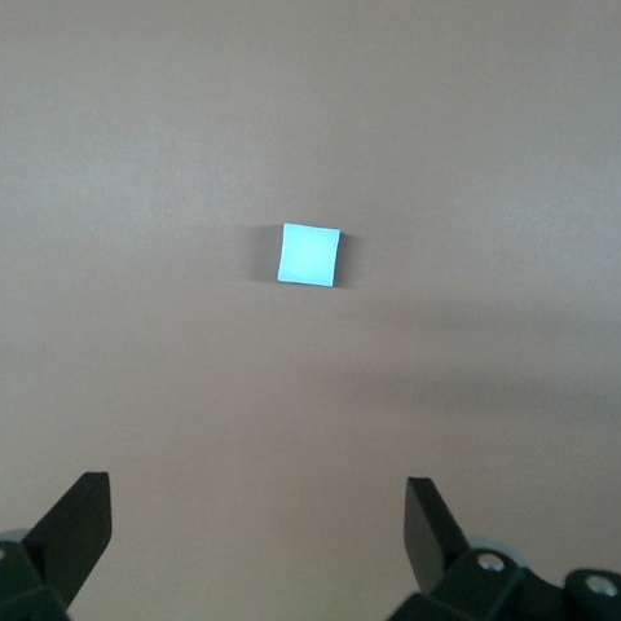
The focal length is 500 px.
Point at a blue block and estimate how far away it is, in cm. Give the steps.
Location: (309, 246)
Endpoints: (305, 284), (312, 226)
Apparent size = sqrt((312 - 305)^2 + (284 - 226)^2) = 58 px
True size ≈ 6.2 cm
Distance = focal length * true size / apparent size = 500 * 6.2 / 58 = 53.4 cm
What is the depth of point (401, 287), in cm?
60.0
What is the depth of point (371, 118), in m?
0.575
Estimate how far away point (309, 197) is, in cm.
58.9
